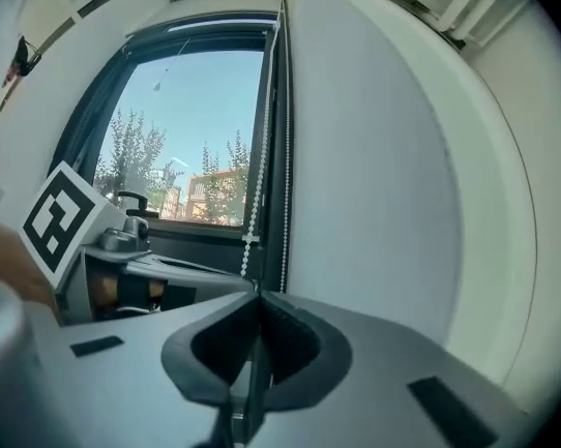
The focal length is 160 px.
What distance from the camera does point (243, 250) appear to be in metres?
0.286

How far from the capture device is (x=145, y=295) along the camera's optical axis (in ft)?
0.242

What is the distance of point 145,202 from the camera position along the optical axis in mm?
345

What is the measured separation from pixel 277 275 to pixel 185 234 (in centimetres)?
18.8

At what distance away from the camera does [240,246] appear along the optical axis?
0.285 meters

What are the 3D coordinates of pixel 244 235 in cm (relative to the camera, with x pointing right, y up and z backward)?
(-6.4, -2.1, -27.6)

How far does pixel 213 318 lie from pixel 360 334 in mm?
68

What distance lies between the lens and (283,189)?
26.0 centimetres

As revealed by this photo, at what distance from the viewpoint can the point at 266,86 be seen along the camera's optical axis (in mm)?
313

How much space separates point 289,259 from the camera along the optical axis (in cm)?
25.2

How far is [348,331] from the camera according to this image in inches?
2.43

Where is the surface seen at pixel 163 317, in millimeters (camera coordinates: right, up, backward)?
(-56, -47, -58)

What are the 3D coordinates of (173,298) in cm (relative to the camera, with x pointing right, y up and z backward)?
(-6.8, -5.0, -8.3)

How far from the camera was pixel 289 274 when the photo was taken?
9.73 inches

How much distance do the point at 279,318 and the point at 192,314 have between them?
0.049 meters

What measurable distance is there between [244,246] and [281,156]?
17.9cm
